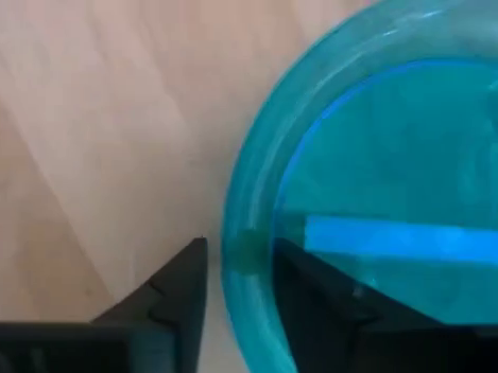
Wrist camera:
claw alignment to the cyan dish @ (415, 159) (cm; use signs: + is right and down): 5.9, -2.7
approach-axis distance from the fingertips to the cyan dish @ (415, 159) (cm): 1.4
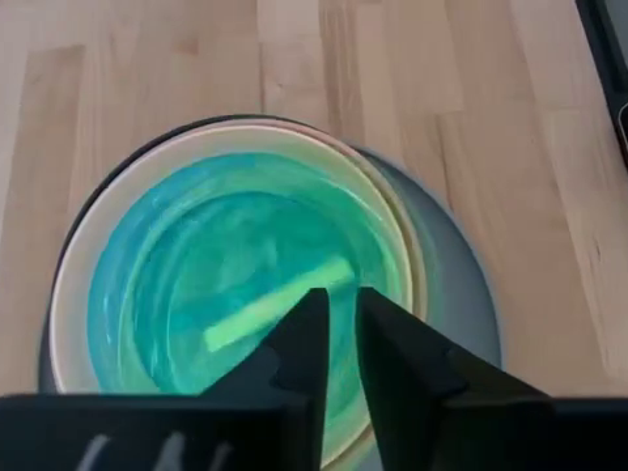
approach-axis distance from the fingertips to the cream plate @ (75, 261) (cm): 11.4
